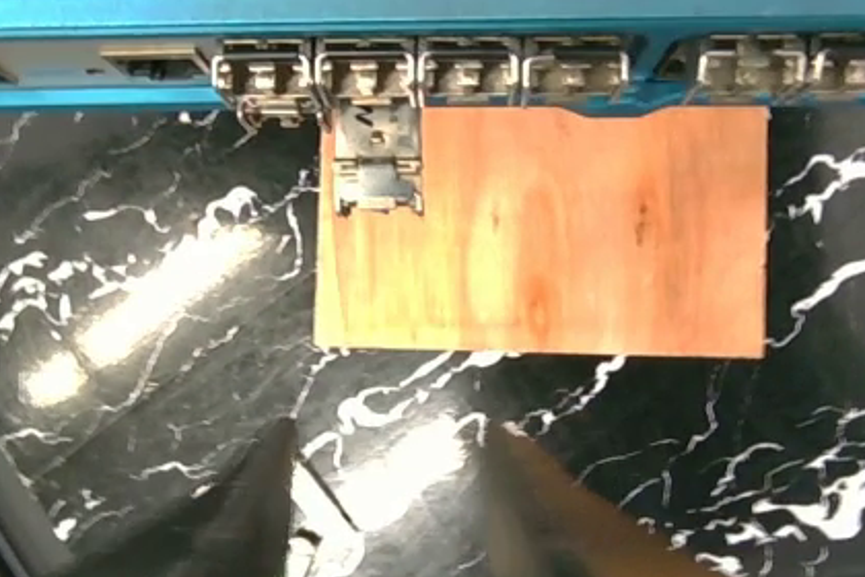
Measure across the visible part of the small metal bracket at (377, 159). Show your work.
Physical span: about 1.3 cm
Edge pixels: (334, 159), (421, 159)
Apparent span = 421 - 334 = 87 px
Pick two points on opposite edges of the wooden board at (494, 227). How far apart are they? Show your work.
Physical span: about 22.2 cm
Edge pixels: (319, 225), (764, 232)
Apparent span = sqrt((764 - 319)^2 + (232 - 225)^2) = 445 px
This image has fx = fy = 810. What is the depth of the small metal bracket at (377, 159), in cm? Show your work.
Distance from the camera = focal length * physical span / apparent span = 810 * 1.3 / 87 = 12.1 cm
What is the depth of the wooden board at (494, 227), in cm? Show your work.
Distance from the camera = focal length * physical span / apparent span = 810 * 22.2 / 445 = 40.4 cm
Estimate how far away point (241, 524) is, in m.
0.095
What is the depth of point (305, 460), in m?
0.431
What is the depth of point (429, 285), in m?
0.412
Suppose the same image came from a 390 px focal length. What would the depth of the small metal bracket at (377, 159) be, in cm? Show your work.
Distance from the camera = focal length * physical span / apparent span = 390 * 1.3 / 87 = 5.8 cm
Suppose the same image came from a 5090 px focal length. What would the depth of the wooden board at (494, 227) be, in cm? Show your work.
Distance from the camera = focal length * physical span / apparent span = 5090 * 22.2 / 445 = 253.9 cm
